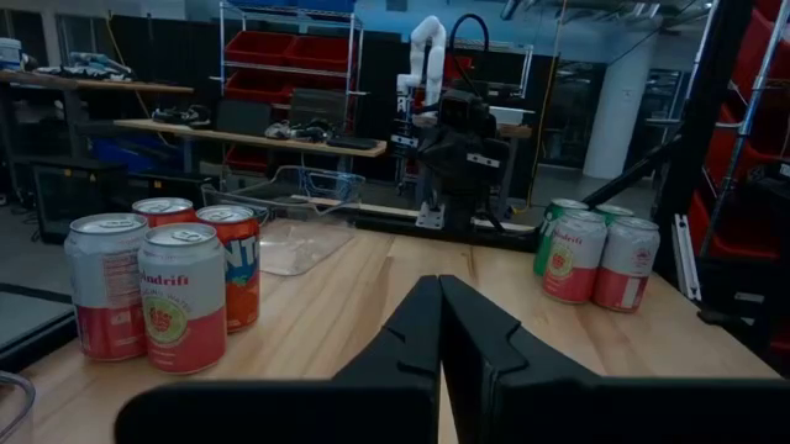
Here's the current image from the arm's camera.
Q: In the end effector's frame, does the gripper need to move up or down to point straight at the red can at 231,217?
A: Down
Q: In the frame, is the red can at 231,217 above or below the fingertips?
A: Above
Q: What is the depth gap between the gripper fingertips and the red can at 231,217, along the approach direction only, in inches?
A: About 10.8 inches
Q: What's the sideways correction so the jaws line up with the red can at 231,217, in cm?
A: Left: 17.4 centimeters
